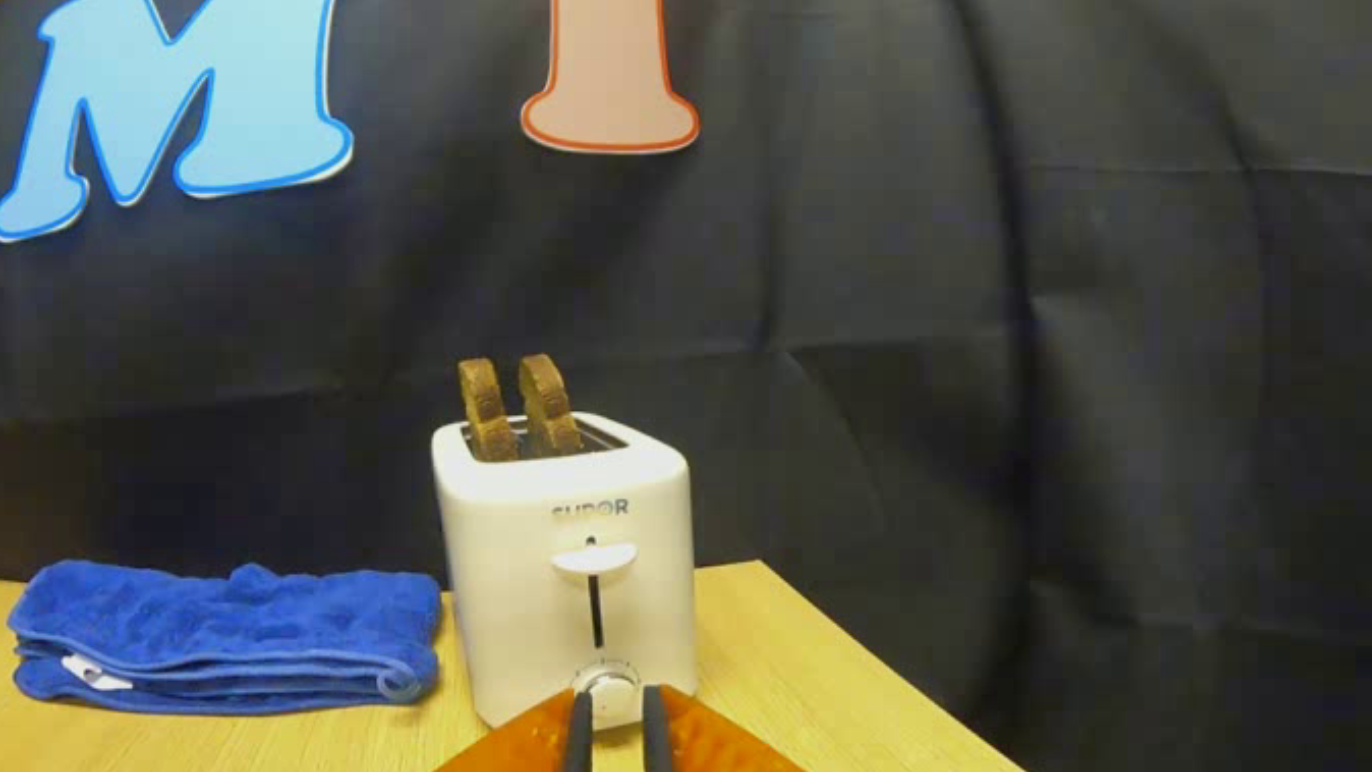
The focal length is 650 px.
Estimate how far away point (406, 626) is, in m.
0.39
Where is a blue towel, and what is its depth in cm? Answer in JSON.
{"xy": [257, 642], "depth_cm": 34.3}
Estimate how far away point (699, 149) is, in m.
0.52
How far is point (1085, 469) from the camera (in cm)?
37.7
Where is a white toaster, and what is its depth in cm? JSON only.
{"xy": [566, 526], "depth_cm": 28.0}
